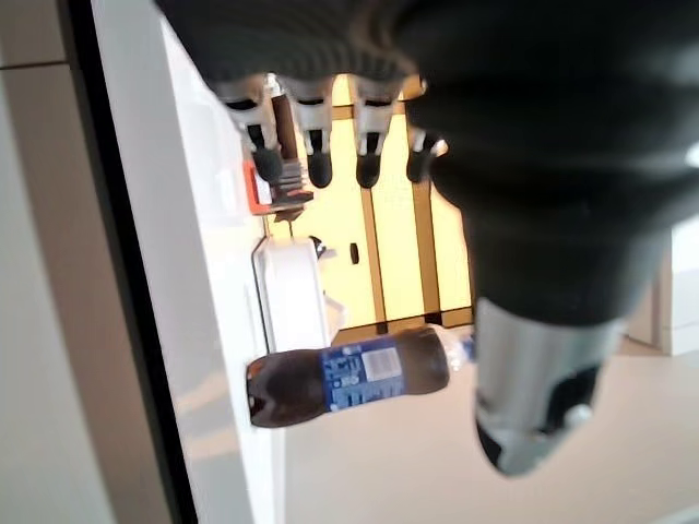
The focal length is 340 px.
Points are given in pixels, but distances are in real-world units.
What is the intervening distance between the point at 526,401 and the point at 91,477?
1.133 ft

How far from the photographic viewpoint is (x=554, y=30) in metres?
0.042

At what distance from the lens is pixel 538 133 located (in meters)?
0.048

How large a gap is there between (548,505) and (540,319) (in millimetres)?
457

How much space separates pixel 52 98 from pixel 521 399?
1.009ft

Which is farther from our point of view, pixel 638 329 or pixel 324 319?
pixel 638 329

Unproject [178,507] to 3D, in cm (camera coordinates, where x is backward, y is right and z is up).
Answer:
(-29.1, -15.1, -19.1)

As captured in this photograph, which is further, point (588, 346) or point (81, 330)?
point (81, 330)

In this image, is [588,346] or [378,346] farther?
[378,346]

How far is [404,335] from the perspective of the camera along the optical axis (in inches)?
13.51

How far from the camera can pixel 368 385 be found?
313 mm

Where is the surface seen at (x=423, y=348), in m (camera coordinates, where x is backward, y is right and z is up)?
(-0.332, 0.064, -0.065)

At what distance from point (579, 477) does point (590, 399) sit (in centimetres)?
47.9

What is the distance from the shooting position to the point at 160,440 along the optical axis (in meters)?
0.281

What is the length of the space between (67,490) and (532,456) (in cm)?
35.9

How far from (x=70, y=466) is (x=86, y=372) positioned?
0.079 m

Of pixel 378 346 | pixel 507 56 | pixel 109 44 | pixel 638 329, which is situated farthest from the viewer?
pixel 638 329

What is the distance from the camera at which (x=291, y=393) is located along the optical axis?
1.001ft

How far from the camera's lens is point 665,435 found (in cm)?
48.3

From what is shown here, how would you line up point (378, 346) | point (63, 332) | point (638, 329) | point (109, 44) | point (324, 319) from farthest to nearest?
1. point (638, 329)
2. point (324, 319)
3. point (378, 346)
4. point (63, 332)
5. point (109, 44)

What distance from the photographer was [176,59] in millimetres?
217

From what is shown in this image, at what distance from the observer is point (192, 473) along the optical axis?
0.262 meters

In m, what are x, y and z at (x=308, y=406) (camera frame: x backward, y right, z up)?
(-0.308, -0.044, -0.112)
